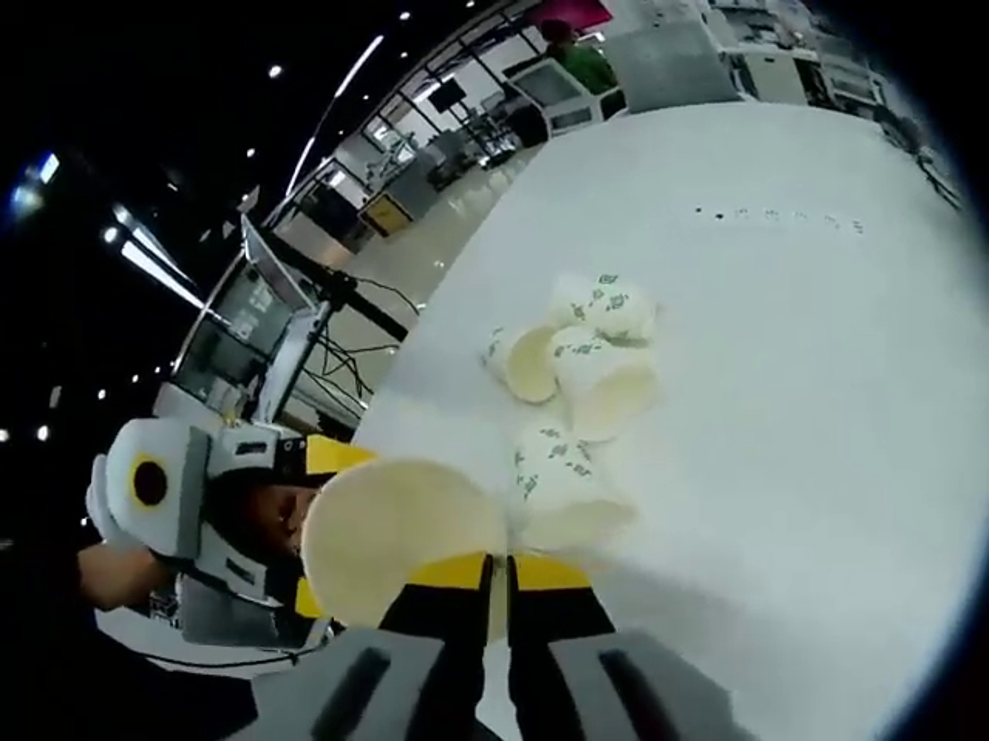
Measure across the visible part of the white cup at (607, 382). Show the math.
Physical size ≈ 8.0 cm
Edge pixels: (592, 334), (621, 425)
Size in pixels = √((621 − 592)² + (425 − 334)²) = 96 px
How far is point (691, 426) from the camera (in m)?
0.23
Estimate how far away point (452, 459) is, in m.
0.37
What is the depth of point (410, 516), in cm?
11.1
